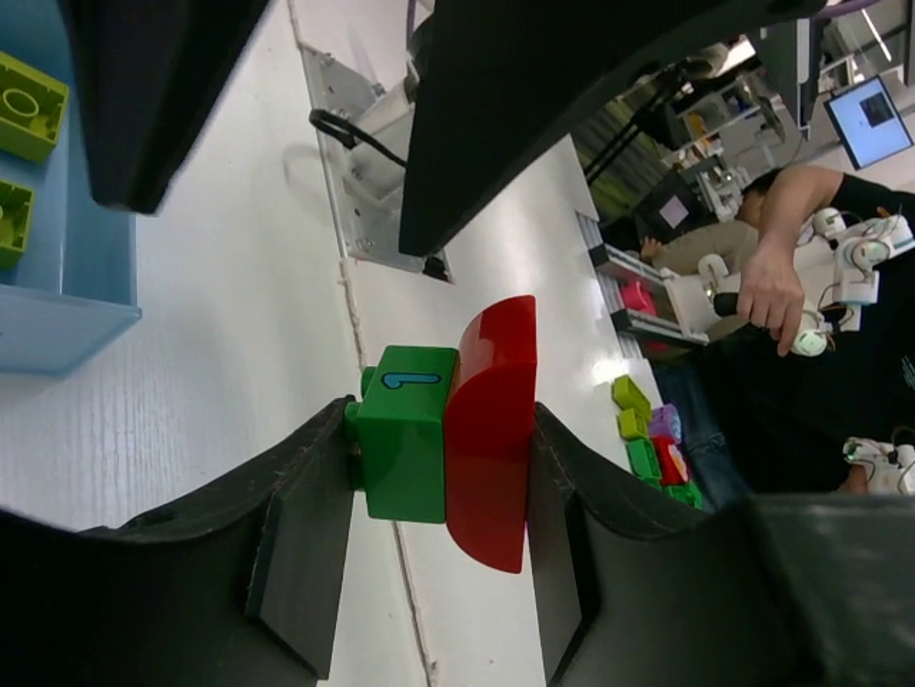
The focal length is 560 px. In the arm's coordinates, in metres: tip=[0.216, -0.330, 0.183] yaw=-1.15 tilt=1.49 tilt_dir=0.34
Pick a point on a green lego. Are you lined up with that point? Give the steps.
Green lego: pixel (395, 425)
Where the gripper would land if lowered straight down: (158, 539)
Gap right in the picture ≈ -0.021 m (measured parallel to the ground, though from here the point appears right of the landing spot)
Gap up in the picture ≈ -0.013 m (measured parallel to the ground, though from here the point appears above the landing spot)
Picture right, in the arm's axes = (cos(yaw), sin(yaw)) = (cos(-1.15), sin(-1.15)) = (0.408, -0.913)
Picture up, in the arm's axes = (-sin(yaw), cos(yaw)) = (0.913, 0.408)
Move = gap right · picture right + gap up · picture up = -0.021 · (0.408, -0.913) + (-0.013) · (0.913, 0.408) = (-0.020, 0.014) m
New position = tip + move = (0.216, -0.330) + (-0.020, 0.014) = (0.196, -0.316) m
Length of the move = √((-0.020)² + 0.014²) = 0.024 m
Lined up (within 0.02 m)? 0.024 ≥ 0.02, so no
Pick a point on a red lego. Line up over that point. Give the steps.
Red lego: pixel (493, 382)
Where the gripper would land if lowered straight down: (158, 539)
Gap right in the picture ≈ -0.017 m (measured parallel to the ground, though from here the point appears right of the landing spot)
Gap up in the picture ≈ -0.010 m (measured parallel to the ground, though from here the point appears above the landing spot)
Picture right, in the arm's axes = (cos(yaw), sin(yaw)) = (cos(-1.15), sin(-1.15)) = (0.408, -0.913)
Picture up, in the arm's axes = (-sin(yaw), cos(yaw)) = (0.913, 0.408)
Move = gap right · picture right + gap up · picture up = -0.017 · (0.408, -0.913) + (-0.010) · (0.913, 0.408) = (-0.016, 0.011) m
New position = tip + move = (0.216, -0.330) + (-0.016, 0.011) = (0.200, -0.319) m
Length of the move = √((-0.016)² + 0.011²) = 0.019 m
Lined up before moving (within 0.02 m)? 0.019 < 0.02, so yes
